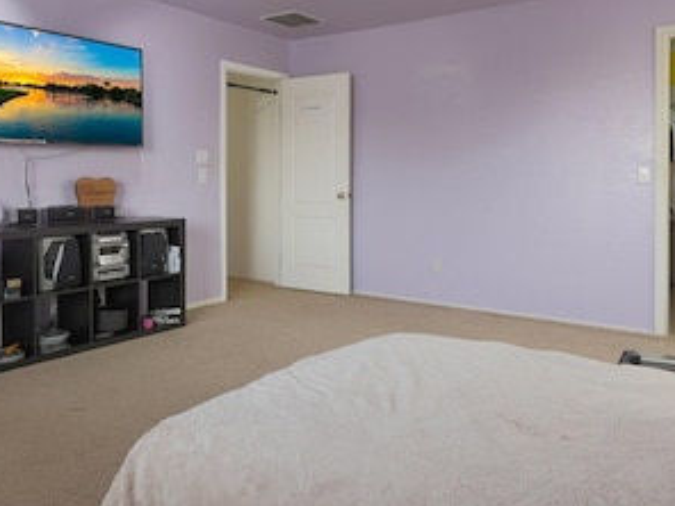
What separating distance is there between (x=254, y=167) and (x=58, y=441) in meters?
4.21

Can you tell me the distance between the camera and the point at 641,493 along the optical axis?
1.16 meters

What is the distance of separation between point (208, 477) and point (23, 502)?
1.18 m

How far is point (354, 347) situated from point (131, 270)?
2.49m

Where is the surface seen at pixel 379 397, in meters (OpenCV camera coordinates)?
(0.11, 0.37, 1.65)

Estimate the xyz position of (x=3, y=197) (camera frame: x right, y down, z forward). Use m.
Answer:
(-2.12, -0.38, 3.72)

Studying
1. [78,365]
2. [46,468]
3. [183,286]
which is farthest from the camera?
[183,286]

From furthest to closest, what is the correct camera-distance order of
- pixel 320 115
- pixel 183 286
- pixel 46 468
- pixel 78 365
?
1. pixel 320 115
2. pixel 183 286
3. pixel 78 365
4. pixel 46 468

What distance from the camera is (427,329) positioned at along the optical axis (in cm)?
436

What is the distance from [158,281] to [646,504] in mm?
3787

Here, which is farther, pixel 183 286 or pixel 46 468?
pixel 183 286

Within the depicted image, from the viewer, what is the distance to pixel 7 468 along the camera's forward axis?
2.36 m

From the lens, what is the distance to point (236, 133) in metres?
6.55

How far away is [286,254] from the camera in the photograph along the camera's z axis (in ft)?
19.6

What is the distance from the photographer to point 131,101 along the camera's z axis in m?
4.23

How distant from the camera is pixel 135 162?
4448 millimetres

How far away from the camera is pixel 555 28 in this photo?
4.31 metres

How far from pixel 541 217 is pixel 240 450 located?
3717mm

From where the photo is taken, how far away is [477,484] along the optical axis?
1.21m

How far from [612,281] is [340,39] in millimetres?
3156

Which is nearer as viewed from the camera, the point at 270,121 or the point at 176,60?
the point at 176,60

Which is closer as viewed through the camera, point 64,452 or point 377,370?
point 377,370

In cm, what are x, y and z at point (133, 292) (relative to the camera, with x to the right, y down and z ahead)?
(-142, 25, 417)
